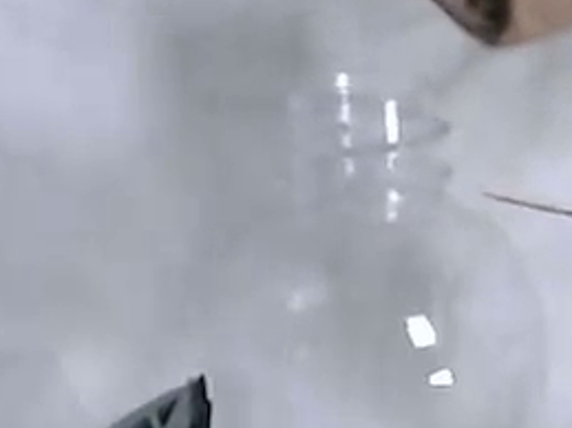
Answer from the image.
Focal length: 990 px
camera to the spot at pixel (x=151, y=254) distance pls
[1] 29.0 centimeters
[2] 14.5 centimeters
2
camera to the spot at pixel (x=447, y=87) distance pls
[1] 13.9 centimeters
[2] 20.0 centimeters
1
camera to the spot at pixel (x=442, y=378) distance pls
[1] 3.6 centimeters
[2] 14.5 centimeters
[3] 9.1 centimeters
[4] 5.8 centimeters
2
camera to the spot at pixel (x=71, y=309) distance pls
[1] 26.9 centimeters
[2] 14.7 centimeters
2
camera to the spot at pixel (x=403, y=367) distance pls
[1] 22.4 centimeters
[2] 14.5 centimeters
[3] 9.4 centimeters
2
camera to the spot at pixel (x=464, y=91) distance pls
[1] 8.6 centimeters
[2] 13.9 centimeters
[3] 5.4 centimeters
2
